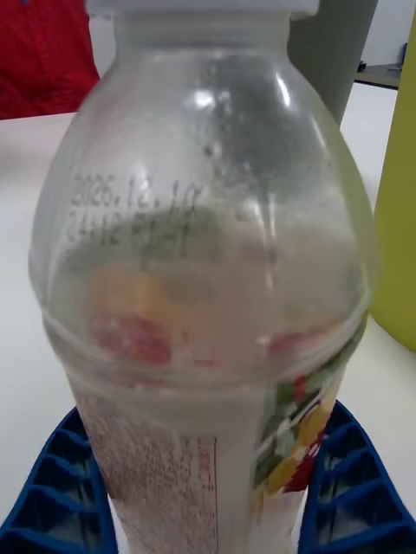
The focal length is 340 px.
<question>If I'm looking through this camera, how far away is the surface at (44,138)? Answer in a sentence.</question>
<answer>Along the camera's viewing axis, the surface at (44,138) is 67.0 centimetres out.</answer>
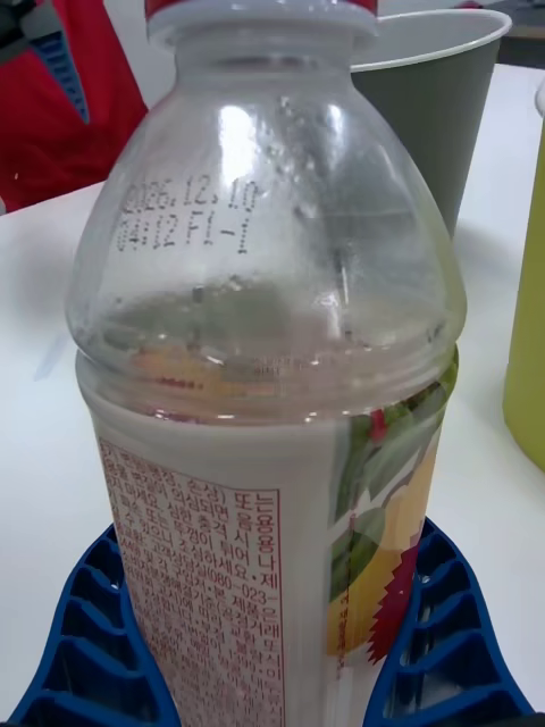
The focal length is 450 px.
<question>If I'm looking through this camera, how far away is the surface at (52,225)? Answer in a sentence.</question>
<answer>Along the camera's viewing axis, the surface at (52,225) is 76.4 centimetres out.</answer>
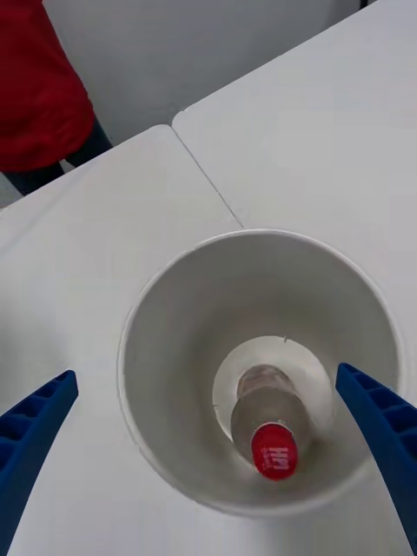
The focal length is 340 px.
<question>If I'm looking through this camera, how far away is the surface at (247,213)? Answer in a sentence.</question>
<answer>Along the camera's viewing axis, the surface at (247,213) is 57.9 centimetres out.</answer>
